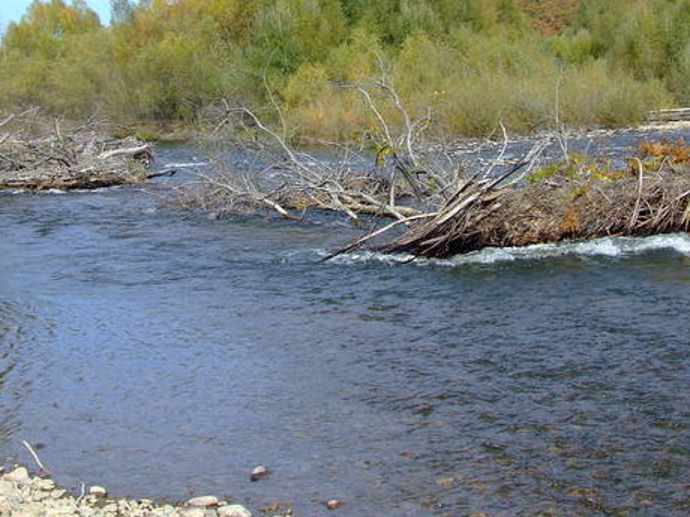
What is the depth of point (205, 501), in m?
5.04
